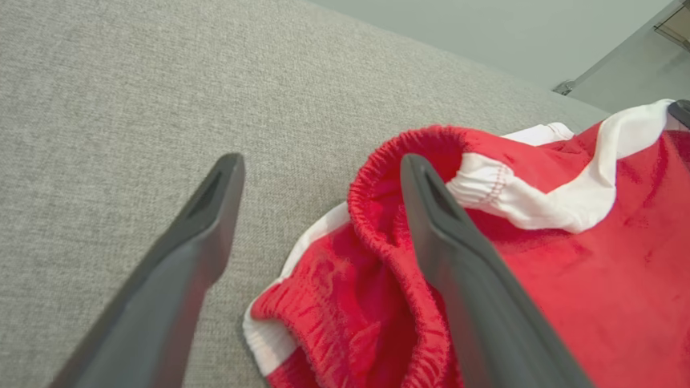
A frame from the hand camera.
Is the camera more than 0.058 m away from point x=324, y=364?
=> yep
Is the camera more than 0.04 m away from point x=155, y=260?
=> yep
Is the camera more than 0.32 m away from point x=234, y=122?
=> nope
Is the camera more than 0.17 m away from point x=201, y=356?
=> nope
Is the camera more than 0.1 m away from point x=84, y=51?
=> yep
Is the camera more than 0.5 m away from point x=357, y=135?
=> nope
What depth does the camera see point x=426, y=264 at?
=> 0.088 m
